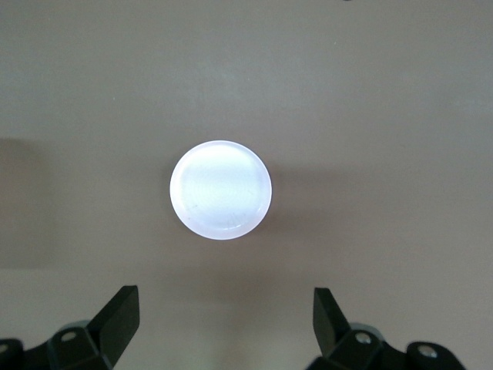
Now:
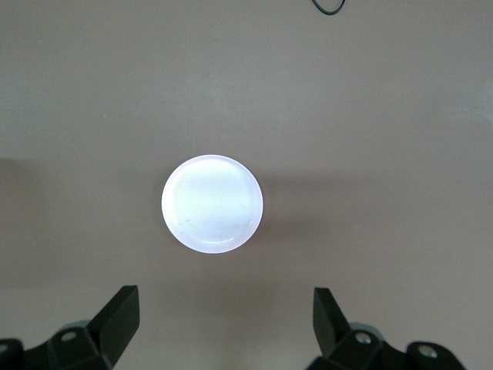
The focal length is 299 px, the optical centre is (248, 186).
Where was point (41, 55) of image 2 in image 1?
[50, 32]
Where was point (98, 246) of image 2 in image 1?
[105, 229]
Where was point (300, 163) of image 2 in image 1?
[310, 152]
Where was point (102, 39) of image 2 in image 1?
[113, 18]
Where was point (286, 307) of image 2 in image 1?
[290, 295]
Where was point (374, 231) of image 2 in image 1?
[381, 223]
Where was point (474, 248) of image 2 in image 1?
[480, 243]
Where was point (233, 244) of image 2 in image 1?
[239, 231]
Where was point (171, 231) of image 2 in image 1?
[178, 216]
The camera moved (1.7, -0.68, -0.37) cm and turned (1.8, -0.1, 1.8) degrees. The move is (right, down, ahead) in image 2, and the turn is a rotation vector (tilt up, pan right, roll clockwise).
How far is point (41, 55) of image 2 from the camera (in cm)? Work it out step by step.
In image 1: (50, 32)
Lens distortion: small
Without the rotation = (50, 32) rotated by (-1.8, 0.1, -1.8) degrees = (49, 50)
Shift in x = 49 − 41 = 8 px, too small to triangulate
Estimated depth ≈ 52.0 cm
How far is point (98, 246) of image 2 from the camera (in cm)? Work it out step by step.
In image 1: (105, 229)
Lens distortion: small
Without the rotation = (105, 229) rotated by (-1.8, 0.1, -1.8) degrees = (106, 243)
Shift in x = 106 − 98 = 8 px, too small to triangulate
Estimated depth ≈ 57.6 cm
